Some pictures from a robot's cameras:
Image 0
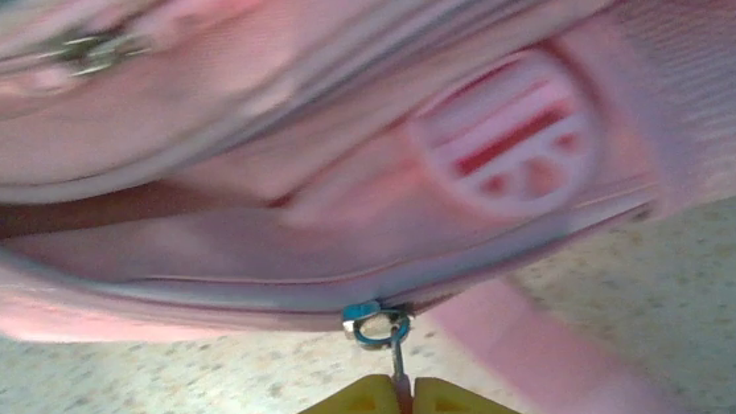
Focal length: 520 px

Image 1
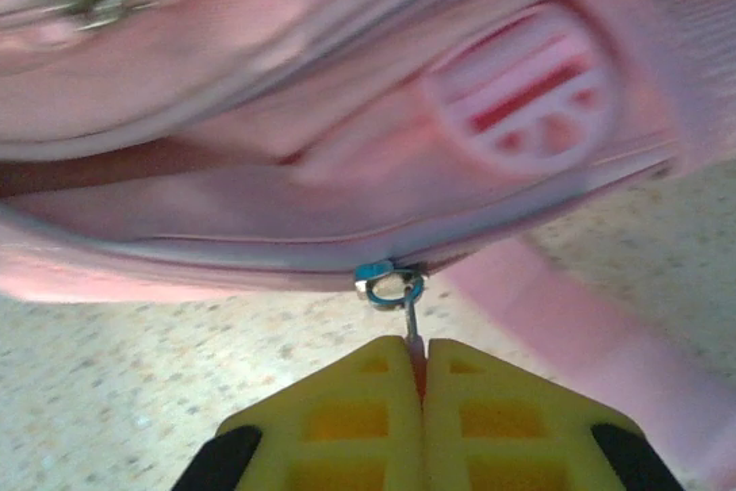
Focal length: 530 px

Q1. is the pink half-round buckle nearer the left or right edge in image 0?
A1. right

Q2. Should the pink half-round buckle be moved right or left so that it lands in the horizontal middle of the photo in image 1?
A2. left

